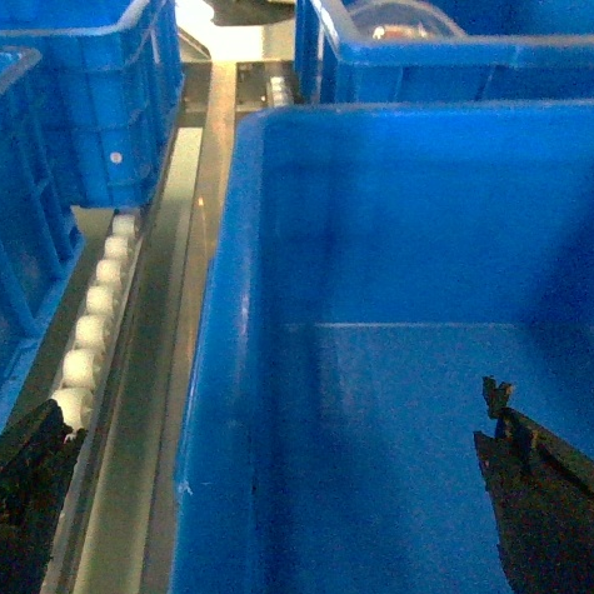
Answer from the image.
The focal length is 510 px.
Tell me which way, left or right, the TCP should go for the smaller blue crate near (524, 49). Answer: right
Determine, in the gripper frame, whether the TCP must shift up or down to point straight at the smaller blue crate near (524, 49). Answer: up
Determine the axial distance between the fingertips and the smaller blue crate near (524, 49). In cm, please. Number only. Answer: 30.9
